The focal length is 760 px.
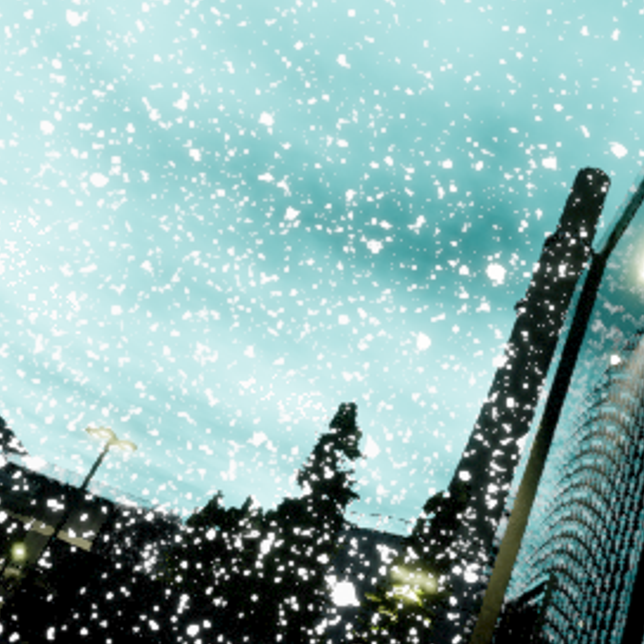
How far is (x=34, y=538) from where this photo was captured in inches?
1648

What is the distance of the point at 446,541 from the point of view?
41.8 m

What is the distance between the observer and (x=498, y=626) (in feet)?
21.7

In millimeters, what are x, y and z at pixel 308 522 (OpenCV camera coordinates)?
(-472, 12454, 47214)

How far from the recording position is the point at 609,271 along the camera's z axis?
8.45 m

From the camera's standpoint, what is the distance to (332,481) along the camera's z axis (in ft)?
160

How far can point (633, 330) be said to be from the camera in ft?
19.3

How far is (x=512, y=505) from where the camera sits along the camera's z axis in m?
7.66

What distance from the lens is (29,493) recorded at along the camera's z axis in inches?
1698

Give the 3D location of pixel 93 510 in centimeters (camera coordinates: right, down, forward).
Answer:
(-1159, 1007, 4247)

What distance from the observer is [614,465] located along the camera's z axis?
4852 mm

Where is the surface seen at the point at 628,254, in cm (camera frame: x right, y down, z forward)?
(324, -71, 756)
